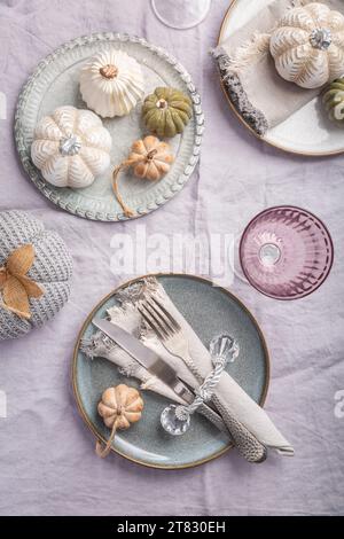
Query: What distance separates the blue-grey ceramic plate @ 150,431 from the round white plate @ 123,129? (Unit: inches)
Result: 12.8
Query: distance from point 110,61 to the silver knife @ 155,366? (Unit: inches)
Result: 12.7
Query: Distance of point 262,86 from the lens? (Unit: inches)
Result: 40.9
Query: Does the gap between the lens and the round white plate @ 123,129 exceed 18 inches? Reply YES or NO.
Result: YES.
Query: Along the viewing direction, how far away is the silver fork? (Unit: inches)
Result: 39.6
